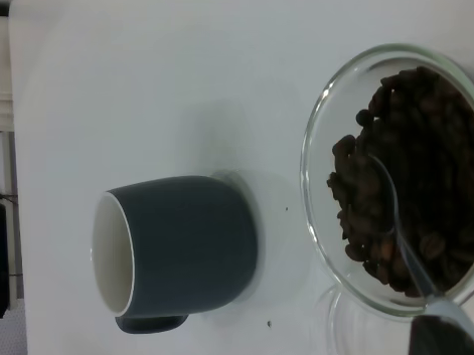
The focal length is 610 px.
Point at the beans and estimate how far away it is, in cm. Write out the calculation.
Pixel: (421, 178)
Endpoints: (382, 80), (441, 290)
Apparent size = √((441 − 382)² + (290 − 80)²) = 218 px
True size ≈ 7.4 cm
Distance from the camera = focal length × true size ÷ apparent size = 610 × 7.4 ÷ 218 = 20.7 cm
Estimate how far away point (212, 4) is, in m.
0.43
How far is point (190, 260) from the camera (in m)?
0.37
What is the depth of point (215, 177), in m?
0.44
